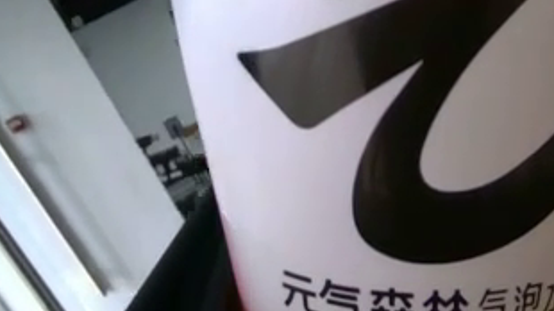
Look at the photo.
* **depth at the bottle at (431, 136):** 61 mm
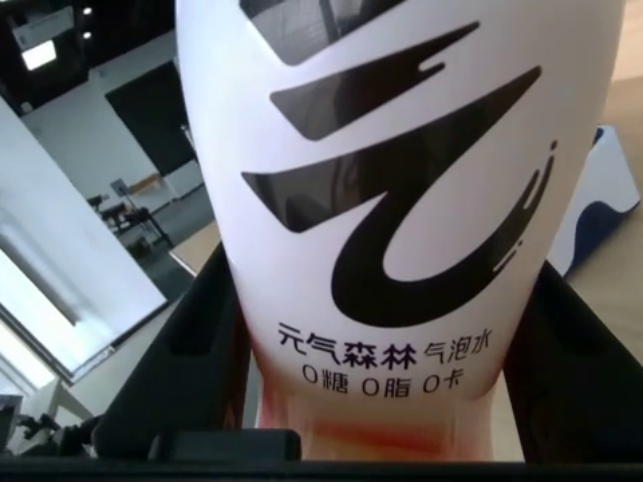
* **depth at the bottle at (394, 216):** 62 mm
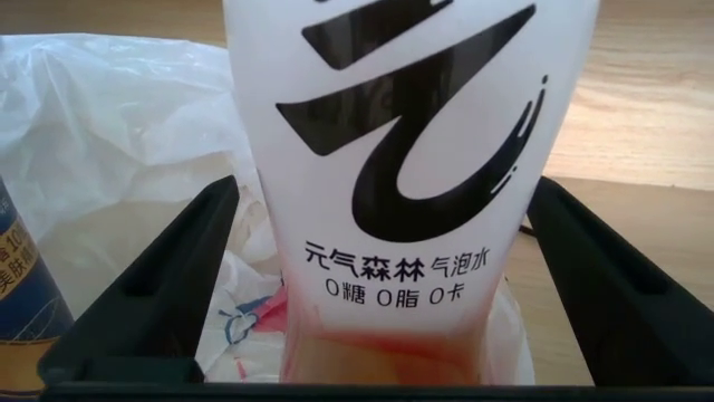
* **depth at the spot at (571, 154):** 334 mm
